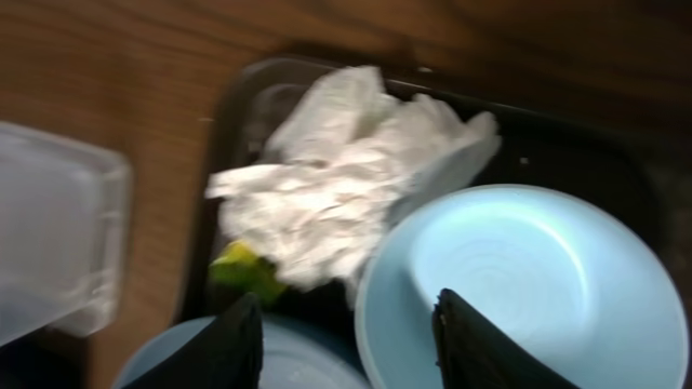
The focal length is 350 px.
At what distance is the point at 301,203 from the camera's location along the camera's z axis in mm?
178

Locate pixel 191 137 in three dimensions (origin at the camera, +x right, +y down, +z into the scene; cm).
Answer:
(-10.1, -3.7, 23.4)

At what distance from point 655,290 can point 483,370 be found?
100mm

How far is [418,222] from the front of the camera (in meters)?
0.159

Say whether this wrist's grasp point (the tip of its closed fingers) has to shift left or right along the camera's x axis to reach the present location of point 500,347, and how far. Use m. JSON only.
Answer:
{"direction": "right", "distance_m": 0.031}

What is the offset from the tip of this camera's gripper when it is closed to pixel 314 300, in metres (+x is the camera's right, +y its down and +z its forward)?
(-0.017, 0.030, 0.115)

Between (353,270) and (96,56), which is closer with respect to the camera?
(353,270)

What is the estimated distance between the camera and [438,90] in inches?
7.11

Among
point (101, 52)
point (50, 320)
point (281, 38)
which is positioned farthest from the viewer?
point (50, 320)

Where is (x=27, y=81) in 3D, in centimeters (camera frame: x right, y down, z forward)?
(-24.9, -8.8, 27.5)

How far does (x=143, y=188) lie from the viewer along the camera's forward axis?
0.817 ft

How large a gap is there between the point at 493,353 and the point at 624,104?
6.22 inches

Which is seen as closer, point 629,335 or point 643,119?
point 629,335

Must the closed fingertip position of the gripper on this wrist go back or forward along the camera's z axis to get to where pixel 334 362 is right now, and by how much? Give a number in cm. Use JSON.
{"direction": "forward", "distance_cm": 6.5}

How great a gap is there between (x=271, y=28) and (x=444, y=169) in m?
0.135

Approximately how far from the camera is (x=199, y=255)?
0.225 m

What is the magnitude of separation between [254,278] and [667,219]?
0.699 ft

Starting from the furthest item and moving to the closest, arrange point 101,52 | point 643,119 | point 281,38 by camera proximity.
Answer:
point 101,52 > point 281,38 > point 643,119

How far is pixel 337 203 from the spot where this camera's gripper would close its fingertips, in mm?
82

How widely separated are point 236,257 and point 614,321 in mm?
186

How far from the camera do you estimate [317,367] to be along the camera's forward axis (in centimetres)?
21.2

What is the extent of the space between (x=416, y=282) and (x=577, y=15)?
15.4cm

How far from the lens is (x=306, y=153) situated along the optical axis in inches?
7.06

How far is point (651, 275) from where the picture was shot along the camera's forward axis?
0.407ft

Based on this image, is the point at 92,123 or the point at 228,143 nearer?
the point at 228,143

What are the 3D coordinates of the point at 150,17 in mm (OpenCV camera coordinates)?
(-131, -120, 237)

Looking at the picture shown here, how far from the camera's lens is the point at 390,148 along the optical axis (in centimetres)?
16.1
